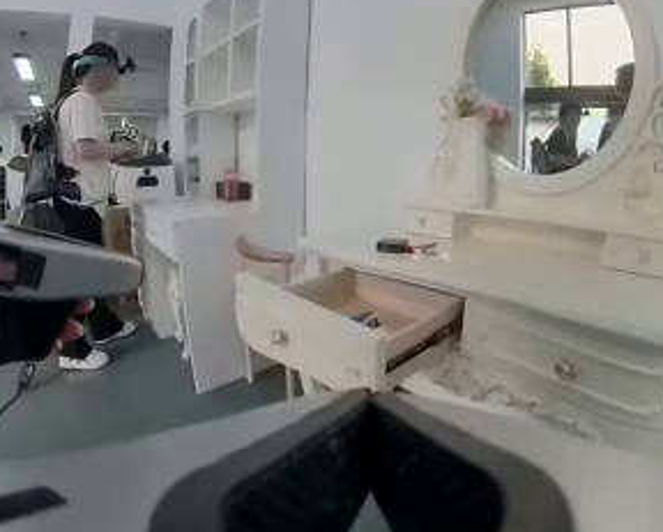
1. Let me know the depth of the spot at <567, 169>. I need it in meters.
About 0.734 m
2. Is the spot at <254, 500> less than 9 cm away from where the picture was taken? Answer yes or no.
Yes
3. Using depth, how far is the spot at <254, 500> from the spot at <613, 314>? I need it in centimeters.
About 54.7 cm
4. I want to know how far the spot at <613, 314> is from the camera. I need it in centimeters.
About 41.2 cm
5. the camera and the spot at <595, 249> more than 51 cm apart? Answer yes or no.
Yes
